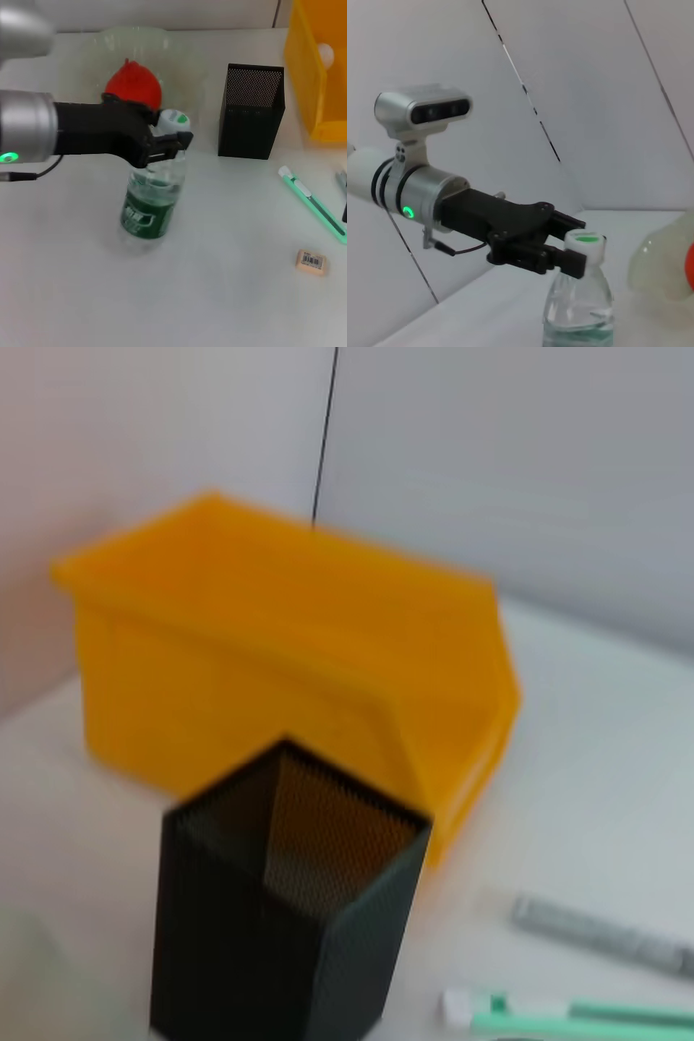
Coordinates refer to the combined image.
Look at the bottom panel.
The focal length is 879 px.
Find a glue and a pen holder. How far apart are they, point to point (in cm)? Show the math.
Glue: pixel (632, 943), depth ~ 42.1 cm
Pen holder: pixel (282, 925), depth ~ 28.7 cm
Offset in the image plane ~ 16.8 cm
Depth offset = 42.1 - 28.7 = 13.4 cm
Straight-line distance = sqrt(offset in the image plane**2 + depth offset**2) = sqrt(16.8**2 + 13.4**2) = 21.5 cm
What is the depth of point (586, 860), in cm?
48.3
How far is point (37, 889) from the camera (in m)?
0.417
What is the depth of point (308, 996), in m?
0.293
